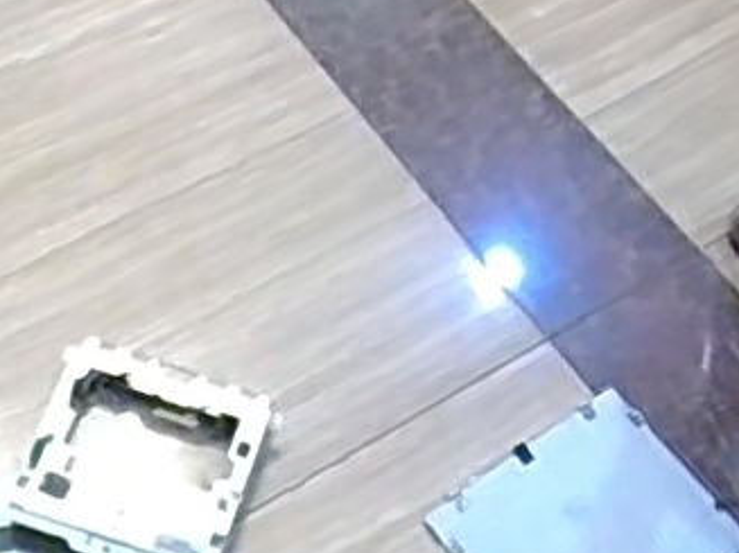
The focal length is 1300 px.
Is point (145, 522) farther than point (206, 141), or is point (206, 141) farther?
point (206, 141)

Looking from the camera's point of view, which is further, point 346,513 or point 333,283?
point 333,283

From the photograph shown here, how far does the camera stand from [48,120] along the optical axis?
97.1cm

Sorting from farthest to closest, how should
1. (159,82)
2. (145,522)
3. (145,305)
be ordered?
(159,82) → (145,305) → (145,522)

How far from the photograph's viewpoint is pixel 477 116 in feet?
3.462

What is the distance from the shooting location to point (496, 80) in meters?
1.077

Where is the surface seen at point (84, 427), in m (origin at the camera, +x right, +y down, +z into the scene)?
(-0.190, 0.101, 0.854)

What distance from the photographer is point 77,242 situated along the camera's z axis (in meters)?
0.930

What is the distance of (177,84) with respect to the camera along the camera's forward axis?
3.300 feet

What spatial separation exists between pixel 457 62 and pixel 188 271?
1.011 feet

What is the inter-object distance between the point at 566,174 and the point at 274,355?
11.30 inches

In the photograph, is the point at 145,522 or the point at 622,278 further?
the point at 622,278

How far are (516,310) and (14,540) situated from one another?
398mm

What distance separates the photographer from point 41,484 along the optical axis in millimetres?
812

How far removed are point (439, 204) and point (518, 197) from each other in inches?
2.52

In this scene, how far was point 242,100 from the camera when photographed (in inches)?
40.09

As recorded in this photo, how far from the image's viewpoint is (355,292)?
3.132ft

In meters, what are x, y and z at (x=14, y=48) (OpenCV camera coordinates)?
(-0.279, -0.180, 1.009)

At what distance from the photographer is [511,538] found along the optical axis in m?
0.868

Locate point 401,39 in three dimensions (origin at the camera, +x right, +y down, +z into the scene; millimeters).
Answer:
(26, -196, 1091)

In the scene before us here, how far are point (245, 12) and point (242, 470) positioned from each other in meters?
0.392

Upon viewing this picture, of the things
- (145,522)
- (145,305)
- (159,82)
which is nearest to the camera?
(145,522)

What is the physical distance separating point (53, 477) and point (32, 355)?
0.312 feet
